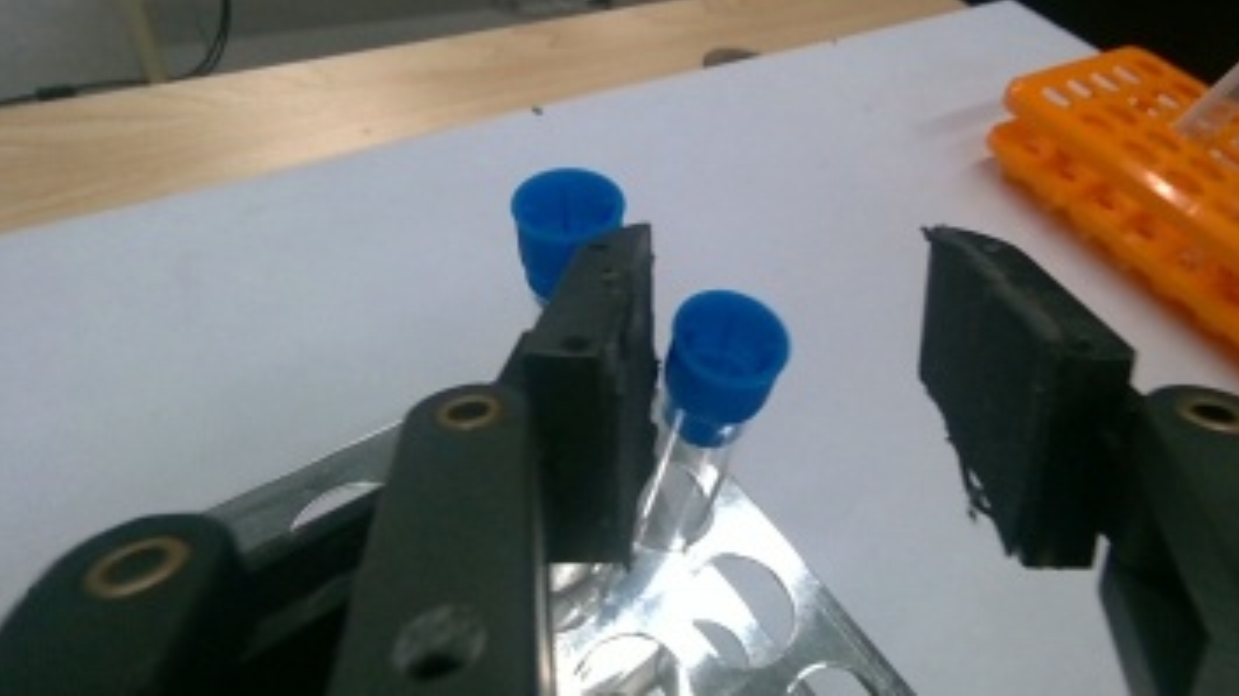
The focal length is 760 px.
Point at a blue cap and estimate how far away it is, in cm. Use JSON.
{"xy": [733, 344], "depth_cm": 9.1}
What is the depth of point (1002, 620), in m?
0.215
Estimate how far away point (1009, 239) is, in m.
0.348
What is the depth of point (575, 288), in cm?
8.6
